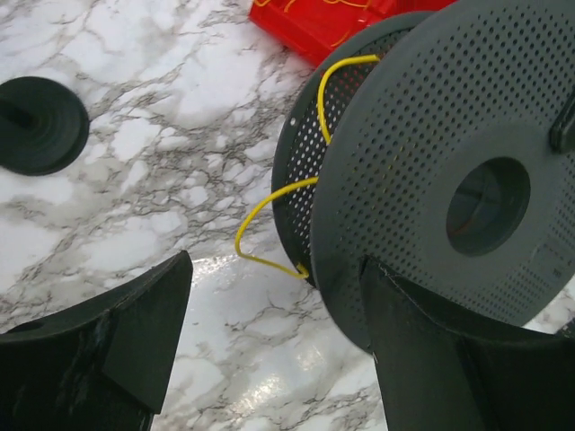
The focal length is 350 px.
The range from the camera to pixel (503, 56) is 0.15m.
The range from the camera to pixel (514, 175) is 0.18m.
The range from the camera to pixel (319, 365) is 0.38m.
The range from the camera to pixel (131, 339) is 0.09m.
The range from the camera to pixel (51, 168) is 0.38m.
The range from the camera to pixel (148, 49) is 0.41m.
